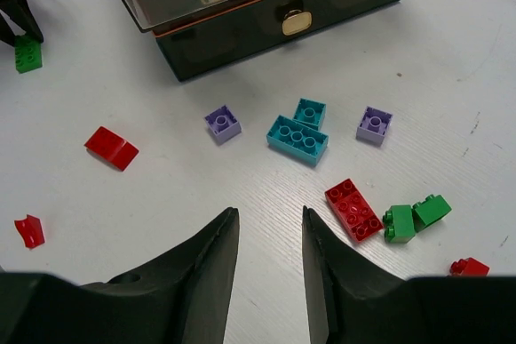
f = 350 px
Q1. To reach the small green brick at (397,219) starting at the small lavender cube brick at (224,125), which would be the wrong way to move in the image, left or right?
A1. left

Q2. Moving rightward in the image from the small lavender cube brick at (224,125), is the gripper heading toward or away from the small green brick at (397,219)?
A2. toward

